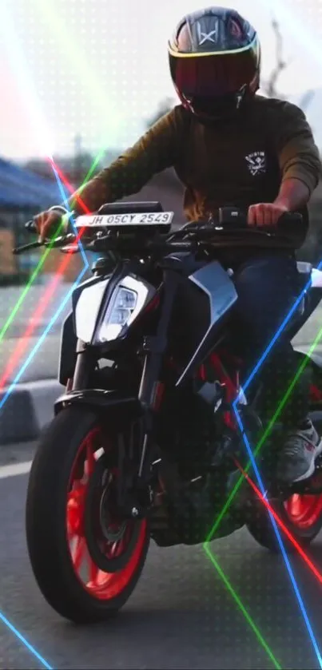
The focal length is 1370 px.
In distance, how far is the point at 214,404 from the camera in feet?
12.3

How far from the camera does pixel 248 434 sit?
3.97 m

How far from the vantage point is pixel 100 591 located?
12.0 ft

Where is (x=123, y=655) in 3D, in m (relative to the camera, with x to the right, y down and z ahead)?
(-0.09, 0.79, 3.38)

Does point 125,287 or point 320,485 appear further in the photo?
point 320,485

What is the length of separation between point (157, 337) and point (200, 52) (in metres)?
0.91

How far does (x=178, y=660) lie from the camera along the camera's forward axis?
334 centimetres

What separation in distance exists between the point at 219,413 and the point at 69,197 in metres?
0.95

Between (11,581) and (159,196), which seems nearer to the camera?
(11,581)

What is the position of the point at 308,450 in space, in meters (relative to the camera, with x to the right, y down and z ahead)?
(0.46, 0.36, 4.23)

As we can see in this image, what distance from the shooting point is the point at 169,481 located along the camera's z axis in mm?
3699

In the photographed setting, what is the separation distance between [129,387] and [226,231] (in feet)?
1.67

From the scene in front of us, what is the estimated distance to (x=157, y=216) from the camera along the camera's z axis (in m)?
3.57

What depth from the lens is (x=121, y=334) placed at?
3.52 m

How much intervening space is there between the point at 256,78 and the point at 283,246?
21.0 inches

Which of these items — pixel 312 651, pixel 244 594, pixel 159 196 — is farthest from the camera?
pixel 159 196

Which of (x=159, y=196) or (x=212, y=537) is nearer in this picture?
(x=212, y=537)

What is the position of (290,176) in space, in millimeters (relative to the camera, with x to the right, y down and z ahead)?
(388, -476, 4090)

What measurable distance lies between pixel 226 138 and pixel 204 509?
1.23 metres

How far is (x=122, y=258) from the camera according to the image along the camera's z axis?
3746mm

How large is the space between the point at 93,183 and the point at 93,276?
636mm

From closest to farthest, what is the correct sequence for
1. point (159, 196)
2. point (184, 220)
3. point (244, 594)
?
point (244, 594)
point (184, 220)
point (159, 196)

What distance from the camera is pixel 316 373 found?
4527 millimetres
